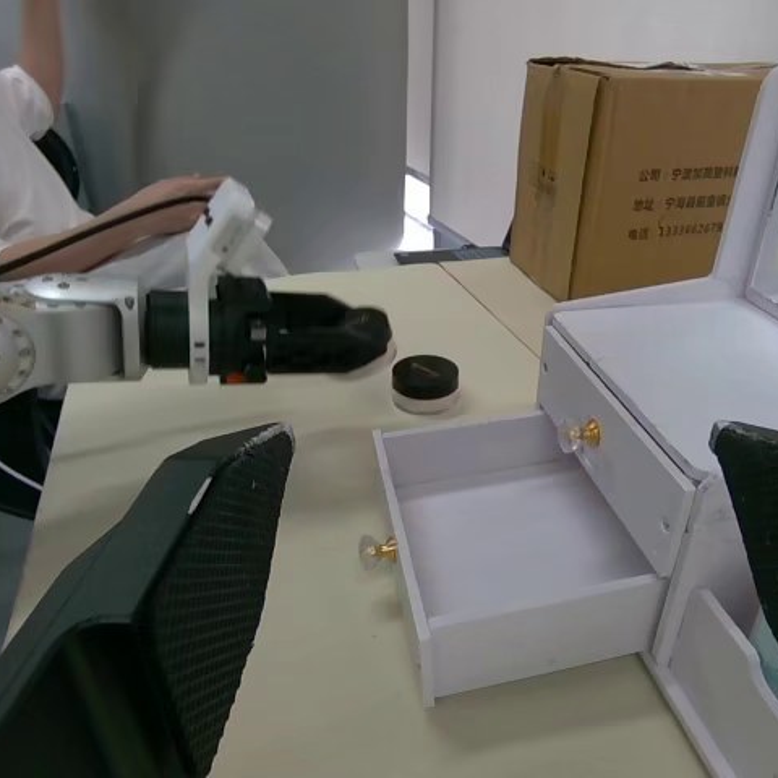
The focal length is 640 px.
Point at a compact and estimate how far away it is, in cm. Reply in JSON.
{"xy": [425, 381], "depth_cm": 47.5}
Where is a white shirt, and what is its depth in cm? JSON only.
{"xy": [0, 195], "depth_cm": 82.0}
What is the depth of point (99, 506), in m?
0.381
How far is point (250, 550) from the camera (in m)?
0.083
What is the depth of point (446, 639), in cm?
25.9
